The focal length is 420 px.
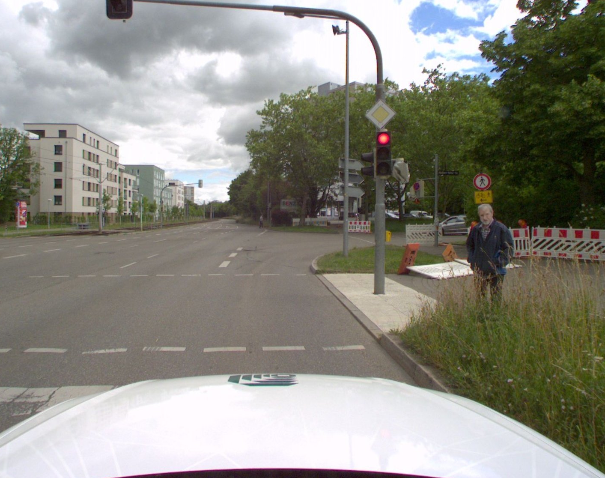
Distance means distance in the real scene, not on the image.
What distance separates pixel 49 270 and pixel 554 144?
55.3 ft

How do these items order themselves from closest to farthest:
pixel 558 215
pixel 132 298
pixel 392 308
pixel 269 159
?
1. pixel 392 308
2. pixel 132 298
3. pixel 558 215
4. pixel 269 159

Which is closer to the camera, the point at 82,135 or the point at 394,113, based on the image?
the point at 394,113

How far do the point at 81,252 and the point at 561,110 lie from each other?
1883 centimetres

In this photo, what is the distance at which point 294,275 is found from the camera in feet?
36.1

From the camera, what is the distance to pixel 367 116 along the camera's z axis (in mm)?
7993

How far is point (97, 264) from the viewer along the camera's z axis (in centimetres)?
1322

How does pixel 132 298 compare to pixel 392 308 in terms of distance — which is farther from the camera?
pixel 132 298

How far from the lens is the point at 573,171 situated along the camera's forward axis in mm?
20800

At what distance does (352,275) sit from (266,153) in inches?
1267

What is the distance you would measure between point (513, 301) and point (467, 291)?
0.42 metres

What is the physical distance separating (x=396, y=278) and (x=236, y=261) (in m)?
5.68

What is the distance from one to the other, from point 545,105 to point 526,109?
571mm

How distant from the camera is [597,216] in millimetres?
15011

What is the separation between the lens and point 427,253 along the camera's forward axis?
16.7m

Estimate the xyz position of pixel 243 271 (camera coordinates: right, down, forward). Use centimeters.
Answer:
(-170, 89, 1148)

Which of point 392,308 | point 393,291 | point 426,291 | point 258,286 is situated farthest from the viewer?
point 258,286

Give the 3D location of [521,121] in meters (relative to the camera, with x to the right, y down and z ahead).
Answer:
(7.87, -4.29, 16.06)

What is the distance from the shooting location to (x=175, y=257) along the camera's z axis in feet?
50.0

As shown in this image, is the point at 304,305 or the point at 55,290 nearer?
the point at 304,305

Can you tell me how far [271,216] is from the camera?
5128 cm

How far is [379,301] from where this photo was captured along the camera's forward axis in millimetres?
7440

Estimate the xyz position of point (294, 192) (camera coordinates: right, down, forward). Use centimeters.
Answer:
(-132, -576, 5230)
